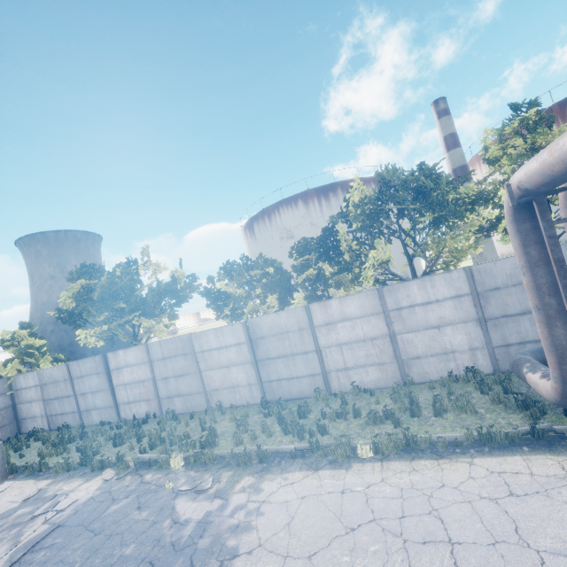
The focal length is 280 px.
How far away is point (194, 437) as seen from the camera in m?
10.7

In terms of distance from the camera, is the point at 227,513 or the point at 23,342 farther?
the point at 23,342

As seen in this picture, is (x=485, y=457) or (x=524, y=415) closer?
(x=485, y=457)

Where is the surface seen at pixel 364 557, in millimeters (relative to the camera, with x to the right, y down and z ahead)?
(1259, 4258, 4402)

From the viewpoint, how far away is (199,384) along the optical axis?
13.4 m

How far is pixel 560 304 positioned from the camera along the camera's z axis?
496 cm

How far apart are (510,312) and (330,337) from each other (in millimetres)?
6017

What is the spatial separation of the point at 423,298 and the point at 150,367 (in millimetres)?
12971

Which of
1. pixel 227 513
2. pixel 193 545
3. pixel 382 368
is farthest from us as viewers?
pixel 382 368

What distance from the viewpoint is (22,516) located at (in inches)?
320

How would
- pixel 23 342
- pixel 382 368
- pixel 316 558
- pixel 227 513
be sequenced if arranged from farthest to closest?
1. pixel 23 342
2. pixel 382 368
3. pixel 227 513
4. pixel 316 558

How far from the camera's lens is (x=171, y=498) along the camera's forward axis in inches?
284

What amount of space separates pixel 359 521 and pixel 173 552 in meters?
3.62

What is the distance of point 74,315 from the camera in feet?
57.7

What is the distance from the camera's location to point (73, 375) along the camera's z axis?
52.6 feet

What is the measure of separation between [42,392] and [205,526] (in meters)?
17.0

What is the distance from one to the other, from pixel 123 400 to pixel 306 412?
10786 mm

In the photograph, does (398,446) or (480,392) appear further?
(480,392)

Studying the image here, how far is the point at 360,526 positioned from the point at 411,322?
6.90 metres

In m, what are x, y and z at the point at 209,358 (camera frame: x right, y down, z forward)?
(-3.39, 3.43, 13.01)

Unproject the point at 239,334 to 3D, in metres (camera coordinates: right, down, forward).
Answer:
(-1.92, 2.23, 12.40)

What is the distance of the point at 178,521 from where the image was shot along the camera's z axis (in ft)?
20.6

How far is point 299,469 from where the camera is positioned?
7.07 metres
